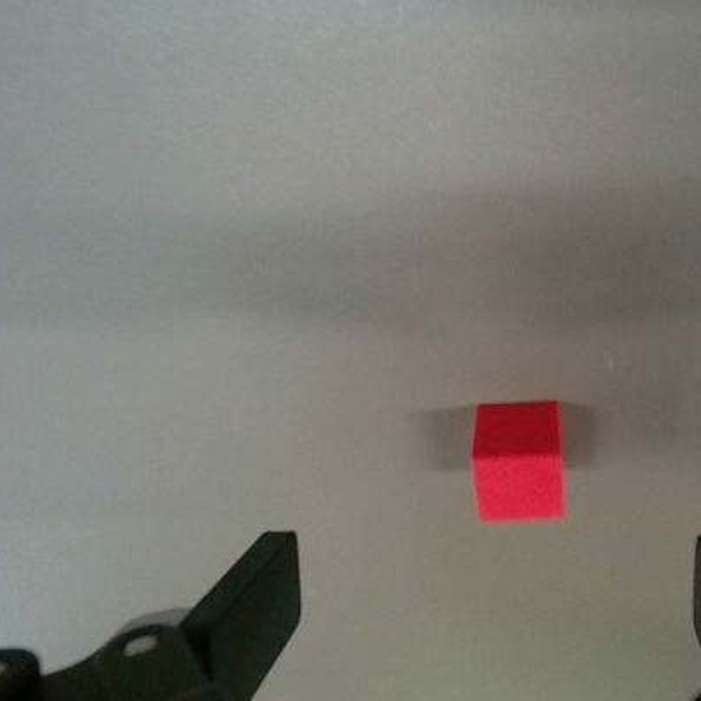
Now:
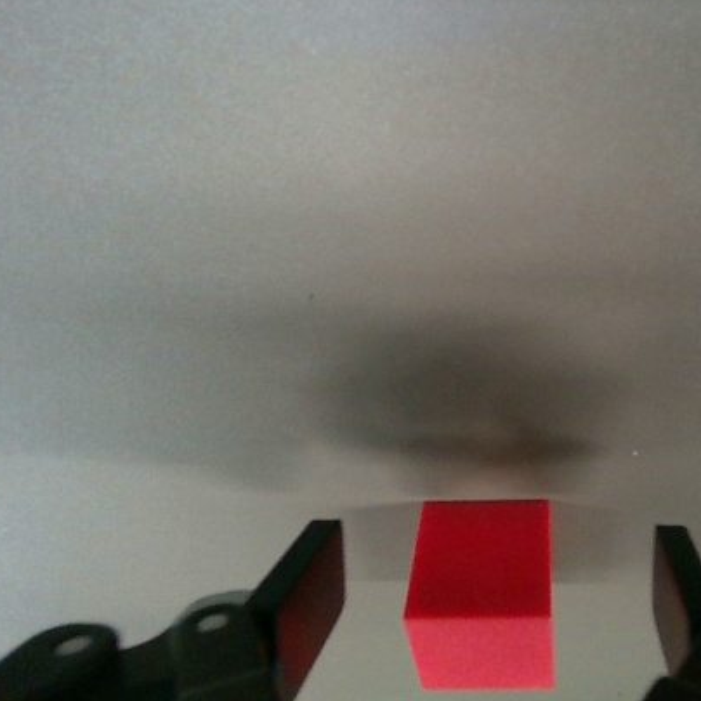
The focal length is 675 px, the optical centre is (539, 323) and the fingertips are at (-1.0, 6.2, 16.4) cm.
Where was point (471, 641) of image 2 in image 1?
[512, 474]
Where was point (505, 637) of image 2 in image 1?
[535, 472]
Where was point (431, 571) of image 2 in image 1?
[486, 433]
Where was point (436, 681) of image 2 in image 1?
[490, 508]
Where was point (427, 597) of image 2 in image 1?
[486, 445]
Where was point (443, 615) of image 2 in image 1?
[496, 454]
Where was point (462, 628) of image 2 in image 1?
[508, 466]
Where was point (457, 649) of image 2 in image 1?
[503, 481]
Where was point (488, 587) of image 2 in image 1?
[524, 440]
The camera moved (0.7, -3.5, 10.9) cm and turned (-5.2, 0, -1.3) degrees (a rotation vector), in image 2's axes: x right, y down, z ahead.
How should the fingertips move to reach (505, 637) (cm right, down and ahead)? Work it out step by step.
Same point in image 1: (535, 472)
Lens distortion: small
Without the rotation = (535, 472) rotated by (5.2, 0, 1.3) degrees = (532, 409)
Shift in y = 409 - 637 = -228 px
Pixels from centre = 409 - 323 = 86 px
Depth = (focal length × move down - pixels from centre × move ahead) / shift = (675 × (-3.5) - 86 × 10.9) / (-228) = (-2362.5 - 937.4) / (-228) = -3299.9 / (-228) = 14.5 cm
Right of the camera = (x - centre x) × depth / focal length = (505 - 539) × 14.5 / 675 = -0.7 cm
Down from the camera = (y - centre y) × depth / focal length = (637 - 323) × 14.5 / 675 = 6.7 cm
From the fingertips = (right, down, depth) - fingertips = (-0.7, 6.7, 14.5) - (-1.0, 6.2, 16.4) = (0.3, 0.5, -1.9) cm
Between the fingers? yes
